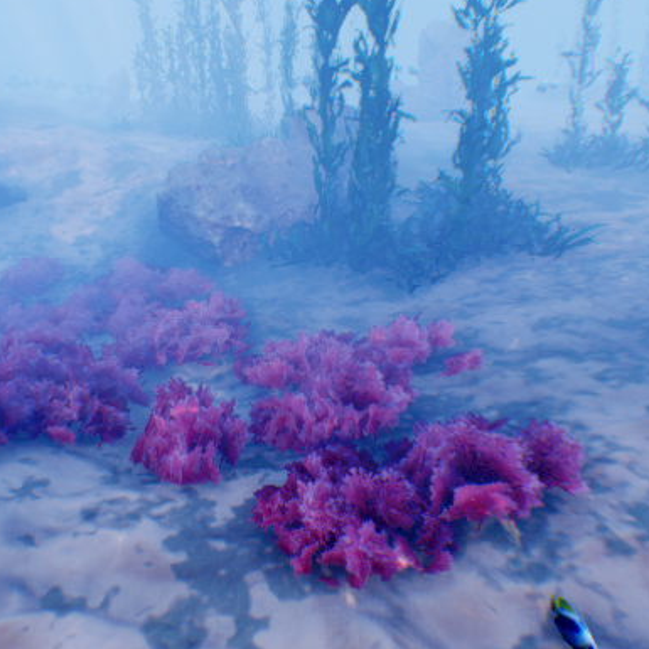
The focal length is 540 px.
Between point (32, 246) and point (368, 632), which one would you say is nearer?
point (368, 632)

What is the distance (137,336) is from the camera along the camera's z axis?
809cm

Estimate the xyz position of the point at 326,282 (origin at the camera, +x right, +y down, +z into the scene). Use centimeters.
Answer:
(-2, -93, 1128)

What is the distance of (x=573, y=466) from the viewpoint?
4.11 meters

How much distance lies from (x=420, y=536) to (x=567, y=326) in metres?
5.07

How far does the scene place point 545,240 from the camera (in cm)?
1076

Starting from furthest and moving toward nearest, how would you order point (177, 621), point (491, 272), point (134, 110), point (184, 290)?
point (134, 110) → point (184, 290) → point (491, 272) → point (177, 621)

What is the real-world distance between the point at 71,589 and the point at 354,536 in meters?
1.72

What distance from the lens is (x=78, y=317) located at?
31.8 feet

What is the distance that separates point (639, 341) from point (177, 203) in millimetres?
9628

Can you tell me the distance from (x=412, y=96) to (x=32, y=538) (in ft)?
86.9

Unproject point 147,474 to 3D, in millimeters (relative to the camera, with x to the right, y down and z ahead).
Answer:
(-1518, 1250, 4547)

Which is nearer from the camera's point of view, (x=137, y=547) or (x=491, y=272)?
(x=137, y=547)

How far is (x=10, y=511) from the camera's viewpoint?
3687 mm

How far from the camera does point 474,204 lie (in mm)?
11646

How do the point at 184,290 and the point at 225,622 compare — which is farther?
the point at 184,290

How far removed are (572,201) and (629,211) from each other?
1212mm

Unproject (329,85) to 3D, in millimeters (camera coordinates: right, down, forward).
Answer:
(71, -4741, 10299)

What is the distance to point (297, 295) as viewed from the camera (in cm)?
1073

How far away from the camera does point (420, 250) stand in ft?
35.1

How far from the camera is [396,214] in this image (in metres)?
13.4

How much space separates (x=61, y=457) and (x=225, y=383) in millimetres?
3018

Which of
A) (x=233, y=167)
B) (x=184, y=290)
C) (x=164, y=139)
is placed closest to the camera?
(x=184, y=290)
